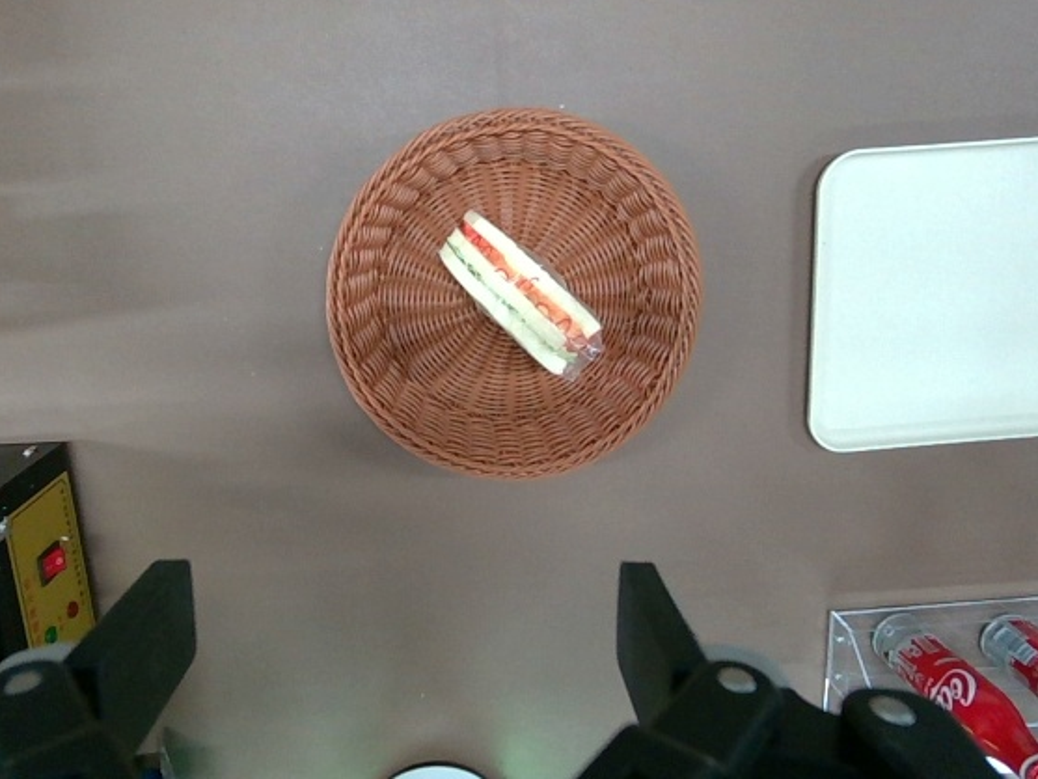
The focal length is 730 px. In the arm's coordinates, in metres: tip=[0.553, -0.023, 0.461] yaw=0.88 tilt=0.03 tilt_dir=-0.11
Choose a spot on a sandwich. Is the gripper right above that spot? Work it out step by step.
Sandwich: pixel (522, 295)
Spot straight below the gripper: (437, 300)
Offset right in the image ≈ 0.062 m
Offset up in the image ≈ 0.014 m
Image right, in the arm's axes = (cos(yaw), sin(yaw)) = (cos(0.88), sin(0.88)) = (0.637, 0.771)
Image up, in the arm's axes = (-sin(yaw), cos(yaw)) = (-0.771, 0.637)
Move = offset right · image right + offset up · image up = 0.062 · (0.637, 0.771) + 0.014 · (-0.771, 0.637) = (0.029, 0.057) m
Target = tip + move = (0.553, -0.023) + (0.029, 0.057) = (0.582, 0.034) m
Length of the move = √(0.029² + 0.057²) = 0.064 m
Lined up (within 0.02 m)? 0.064 ≥ 0.02, so no
